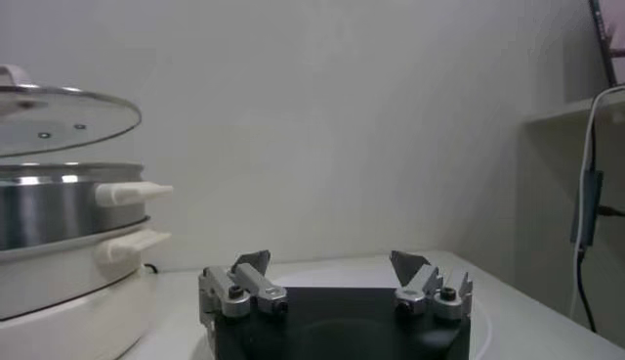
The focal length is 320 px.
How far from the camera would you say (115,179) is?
1.159 ft

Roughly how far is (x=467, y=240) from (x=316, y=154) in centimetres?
39.3

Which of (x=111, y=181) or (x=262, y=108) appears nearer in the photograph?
(x=111, y=181)

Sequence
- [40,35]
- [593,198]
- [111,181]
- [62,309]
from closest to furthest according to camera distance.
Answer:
[62,309] < [111,181] < [593,198] < [40,35]

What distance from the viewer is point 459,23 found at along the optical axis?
0.696 m

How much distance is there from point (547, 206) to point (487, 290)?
38.2 cm

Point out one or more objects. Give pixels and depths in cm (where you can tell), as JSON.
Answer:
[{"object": "steamer", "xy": [59, 210], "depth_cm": 29.8}, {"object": "cover", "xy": [59, 117]}]

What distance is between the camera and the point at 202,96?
679 millimetres

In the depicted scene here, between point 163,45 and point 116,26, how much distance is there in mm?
104

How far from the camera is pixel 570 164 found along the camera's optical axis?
723 mm

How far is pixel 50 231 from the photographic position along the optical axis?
0.958ft

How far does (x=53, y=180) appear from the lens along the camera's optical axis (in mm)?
296

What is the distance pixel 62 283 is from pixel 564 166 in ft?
3.025

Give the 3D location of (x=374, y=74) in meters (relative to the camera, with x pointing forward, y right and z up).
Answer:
(0.694, 0.127, 0.231)

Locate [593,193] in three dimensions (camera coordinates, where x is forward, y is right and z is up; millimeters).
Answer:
(505, 441, -19)

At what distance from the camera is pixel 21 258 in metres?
0.277

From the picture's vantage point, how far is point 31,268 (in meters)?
0.284

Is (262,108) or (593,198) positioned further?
(262,108)
